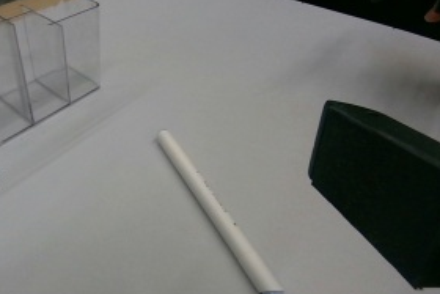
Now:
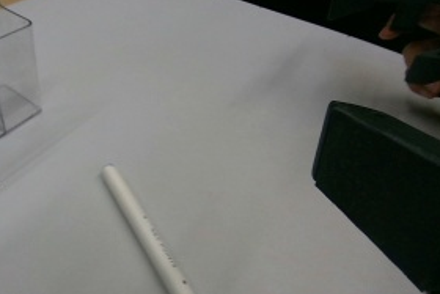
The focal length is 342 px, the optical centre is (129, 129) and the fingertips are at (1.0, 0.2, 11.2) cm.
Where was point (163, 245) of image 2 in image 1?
[214, 194]
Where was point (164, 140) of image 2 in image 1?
[211, 114]
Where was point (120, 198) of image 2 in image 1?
[174, 159]
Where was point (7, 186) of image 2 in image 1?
[70, 148]
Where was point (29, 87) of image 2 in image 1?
[90, 66]
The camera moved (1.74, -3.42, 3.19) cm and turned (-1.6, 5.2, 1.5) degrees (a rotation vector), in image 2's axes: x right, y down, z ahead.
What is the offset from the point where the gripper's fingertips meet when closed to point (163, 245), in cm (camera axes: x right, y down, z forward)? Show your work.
In image 1: (214, 194)
Lens distortion: small
Corrected for the turn = (214, 194) rotated by (1.6, -5.2, -1.5) degrees = (183, 181)
Disparity in y = 181 − 245 = -64 px
Pixels from centre = 181 − 129 = 52 px
Depth = (focal length × move down − pixels from centre × move ahead) / disparity = (342 × (-3.42) − 52 × 3.19) / (-64) = (-1169.64 − 165.88) / (-64) = -1335.52 / (-64) = 20.9 cm
Right of the camera = (x − centre x) × depth / focal length = (163 − 129) × 20.9 / 342 = 2.1 cm
Down from the camera = (y − centre y) × depth / focal length = (245 − 129) × 20.9 / 342 = 7.1 cm
Offset = (right, down, depth) − fingertips = (2.1, 7.1, 20.9) − (1.0, 0.2, 11.2) = (1.1, 6.9, 9.7) cm
If I closed now, would that point be between the fingertips? no
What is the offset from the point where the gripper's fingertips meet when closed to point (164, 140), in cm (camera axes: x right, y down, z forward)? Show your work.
In image 1: (211, 114)
Lens distortion: small
Corrected for the turn = (211, 114) rotated by (1.6, -5.2, -1.5) degrees = (178, 103)
Disparity in y = 103 − 140 = -37 px
Pixels from centre = 103 − 129 = -26 px
Depth = (focal length × move down − pixels from centre × move ahead) / disparity = (342 × (-3.42) − (-26) × 3.19) / (-37) = (-1169.64 − (-82.94)) / (-37) = -1086.7 / (-37) = 29.4 cm
Right of the camera = (x − centre x) × depth / focal length = (164 − 129) × 29.4 / 342 = 3.0 cm
Down from the camera = (y − centre y) × depth / focal length = (140 − 129) × 29.4 / 342 = 0.9 cm
Offset = (right, down, depth) − fingertips = (3.0, 0.9, 29.4) − (1.0, 0.2, 11.2) = (2.0, 0.7, 18.2) cm
If I closed now, would that point be between the fingertips? no
